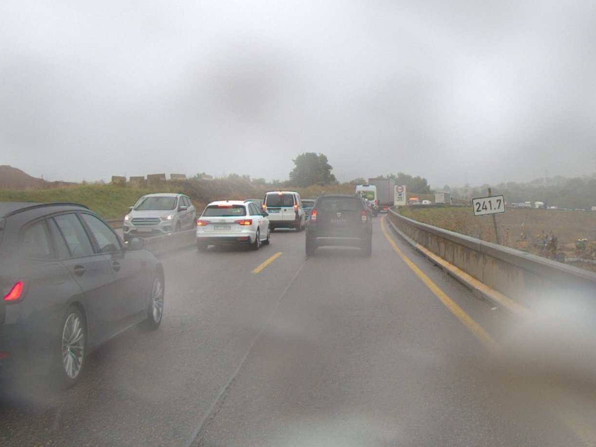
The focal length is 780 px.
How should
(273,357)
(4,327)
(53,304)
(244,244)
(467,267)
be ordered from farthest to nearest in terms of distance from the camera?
(244,244)
(467,267)
(273,357)
(53,304)
(4,327)

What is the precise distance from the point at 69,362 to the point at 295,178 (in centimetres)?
1537

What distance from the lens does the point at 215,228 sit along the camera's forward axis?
22131 millimetres

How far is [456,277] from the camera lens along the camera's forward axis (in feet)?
46.5

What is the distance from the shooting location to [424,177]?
46.7 feet

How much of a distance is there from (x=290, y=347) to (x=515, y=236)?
7.26 meters

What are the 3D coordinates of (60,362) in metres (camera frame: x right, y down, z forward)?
(-1.63, 0.91, 5.55)

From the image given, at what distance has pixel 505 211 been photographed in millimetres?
13997

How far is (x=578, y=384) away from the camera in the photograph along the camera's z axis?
6.49 meters

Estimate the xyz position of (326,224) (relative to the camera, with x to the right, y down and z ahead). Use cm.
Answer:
(74, 3, 2037)

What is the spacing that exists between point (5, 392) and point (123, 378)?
64.3 inches

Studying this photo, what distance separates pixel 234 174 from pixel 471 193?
9.54 meters

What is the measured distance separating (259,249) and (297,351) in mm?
14362

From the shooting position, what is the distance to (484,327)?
9.05 m

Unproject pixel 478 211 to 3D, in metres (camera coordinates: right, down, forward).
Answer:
(3.28, -0.21, 14.04)

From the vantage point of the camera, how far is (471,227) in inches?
554

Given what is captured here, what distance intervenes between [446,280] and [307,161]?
7158 millimetres

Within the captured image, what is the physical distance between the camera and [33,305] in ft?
18.2

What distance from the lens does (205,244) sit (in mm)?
22212

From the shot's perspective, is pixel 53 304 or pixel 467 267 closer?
pixel 53 304

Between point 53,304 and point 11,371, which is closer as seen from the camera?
point 11,371

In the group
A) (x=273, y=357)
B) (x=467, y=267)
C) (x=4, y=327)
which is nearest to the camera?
(x=4, y=327)

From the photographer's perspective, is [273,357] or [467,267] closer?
[273,357]
